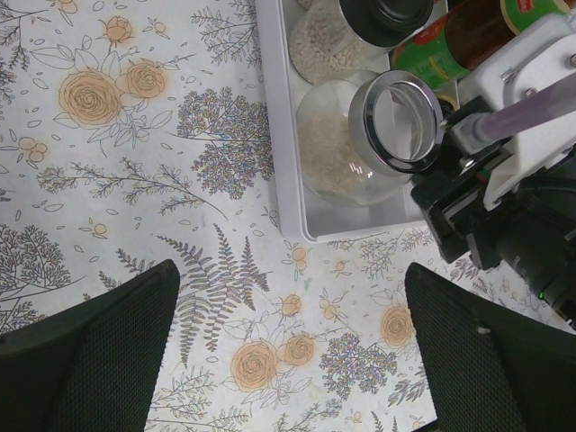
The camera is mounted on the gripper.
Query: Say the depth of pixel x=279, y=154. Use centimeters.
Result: Around 31.3 cm.
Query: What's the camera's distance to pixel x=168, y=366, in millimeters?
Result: It's roughly 289 mm from the lens.
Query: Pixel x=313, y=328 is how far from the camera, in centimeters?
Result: Estimated at 33.8 cm.
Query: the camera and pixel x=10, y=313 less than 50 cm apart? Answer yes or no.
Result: Yes
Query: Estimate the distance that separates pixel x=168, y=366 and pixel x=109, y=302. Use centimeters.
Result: Best guess: 21.5 cm.
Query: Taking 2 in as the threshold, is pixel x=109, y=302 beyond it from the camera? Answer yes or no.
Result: Yes
